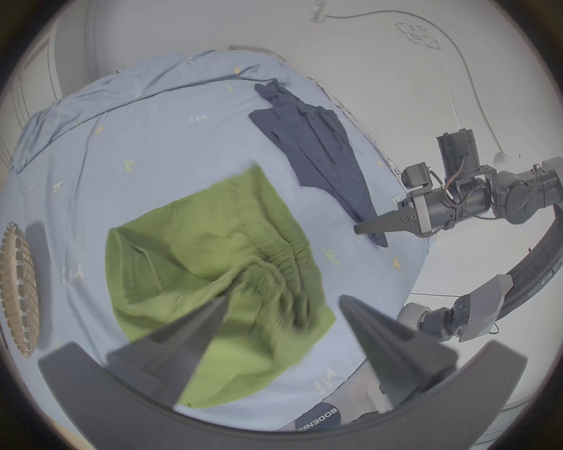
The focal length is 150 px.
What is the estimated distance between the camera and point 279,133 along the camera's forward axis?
357mm

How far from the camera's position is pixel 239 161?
0.30 meters

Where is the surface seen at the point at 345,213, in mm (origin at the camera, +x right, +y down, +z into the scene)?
(153, -27, 341)

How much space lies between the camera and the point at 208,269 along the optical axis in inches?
8.05

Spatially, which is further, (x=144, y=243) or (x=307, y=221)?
(x=307, y=221)

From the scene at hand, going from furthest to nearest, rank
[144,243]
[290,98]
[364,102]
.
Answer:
1. [364,102]
2. [290,98]
3. [144,243]

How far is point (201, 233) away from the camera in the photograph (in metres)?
0.22

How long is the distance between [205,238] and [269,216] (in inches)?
4.26

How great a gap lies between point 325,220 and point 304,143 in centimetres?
22.0

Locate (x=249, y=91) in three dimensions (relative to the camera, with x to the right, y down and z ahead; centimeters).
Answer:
(-11.5, -48.8, 43.6)

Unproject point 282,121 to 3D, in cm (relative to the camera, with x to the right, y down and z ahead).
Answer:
(0.5, -30.5, 39.0)

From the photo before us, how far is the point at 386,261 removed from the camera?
332 mm

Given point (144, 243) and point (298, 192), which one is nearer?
point (144, 243)

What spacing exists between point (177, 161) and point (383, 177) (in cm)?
61.9

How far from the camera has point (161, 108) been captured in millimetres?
289

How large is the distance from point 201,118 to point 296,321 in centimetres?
49.9

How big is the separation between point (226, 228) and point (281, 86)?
2.124ft

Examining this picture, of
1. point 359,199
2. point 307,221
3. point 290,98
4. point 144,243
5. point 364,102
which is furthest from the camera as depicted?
point 364,102

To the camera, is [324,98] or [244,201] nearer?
[244,201]

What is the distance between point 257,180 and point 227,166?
0.236 ft

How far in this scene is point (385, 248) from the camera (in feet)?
1.14

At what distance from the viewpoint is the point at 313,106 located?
49.7 centimetres

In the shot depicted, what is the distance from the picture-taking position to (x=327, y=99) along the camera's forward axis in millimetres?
625
